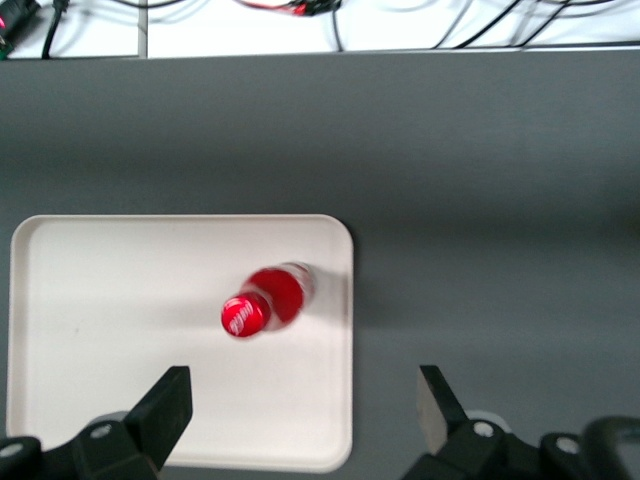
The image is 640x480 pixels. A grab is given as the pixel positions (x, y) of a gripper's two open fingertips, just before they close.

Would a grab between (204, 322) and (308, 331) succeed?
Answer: Yes

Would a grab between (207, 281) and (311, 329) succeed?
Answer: Yes

